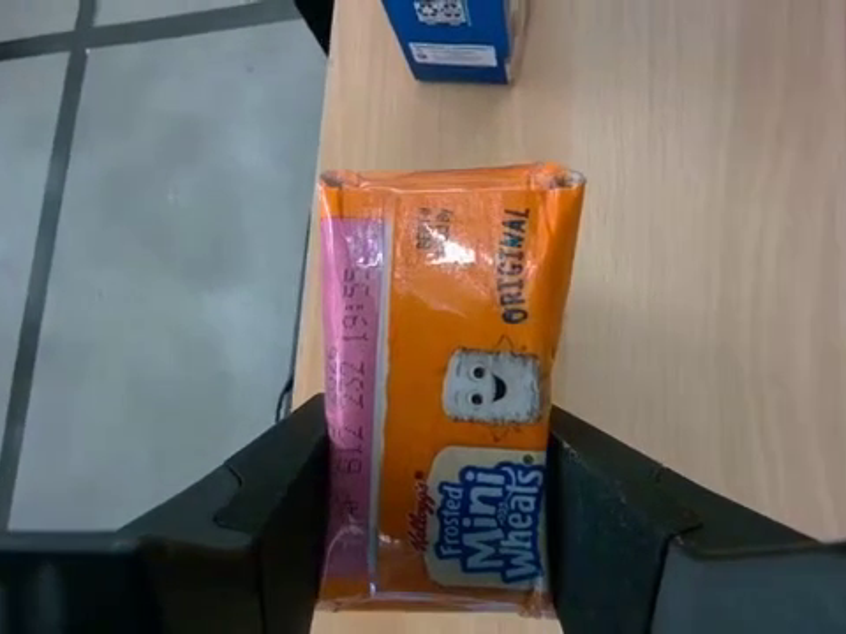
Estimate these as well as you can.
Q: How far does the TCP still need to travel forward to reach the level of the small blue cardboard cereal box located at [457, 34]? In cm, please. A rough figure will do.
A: 12 centimeters more.
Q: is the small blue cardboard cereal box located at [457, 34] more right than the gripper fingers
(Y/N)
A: Y
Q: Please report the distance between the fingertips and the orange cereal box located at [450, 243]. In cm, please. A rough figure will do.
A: Estimated at 4 centimeters.
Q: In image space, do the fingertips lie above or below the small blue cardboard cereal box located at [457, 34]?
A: The fingertips appear below the small blue cardboard cereal box located at [457, 34] in the camera image.
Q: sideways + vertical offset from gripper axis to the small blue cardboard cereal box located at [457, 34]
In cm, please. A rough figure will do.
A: Move 2 centimeters right and 8 centimeters up.
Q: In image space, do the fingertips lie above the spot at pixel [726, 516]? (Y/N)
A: Y.
